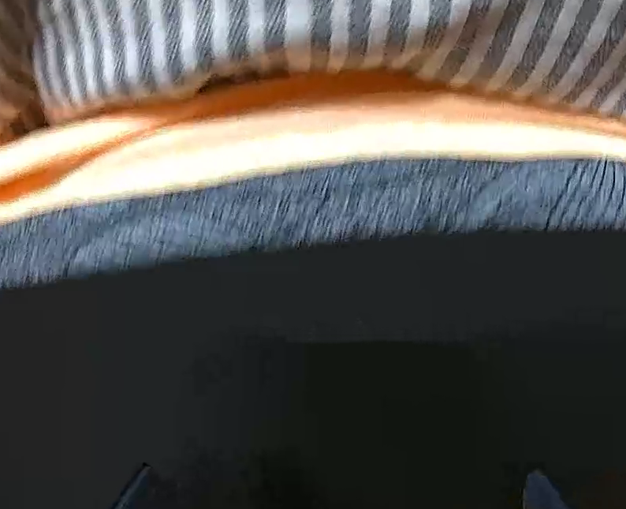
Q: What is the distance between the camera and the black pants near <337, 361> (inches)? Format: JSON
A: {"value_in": 6.4}
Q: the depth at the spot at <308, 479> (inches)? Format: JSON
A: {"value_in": 5.8}
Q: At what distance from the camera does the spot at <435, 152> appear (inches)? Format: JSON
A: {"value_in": 7.8}
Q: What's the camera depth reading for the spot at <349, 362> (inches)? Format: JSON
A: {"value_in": 6.4}
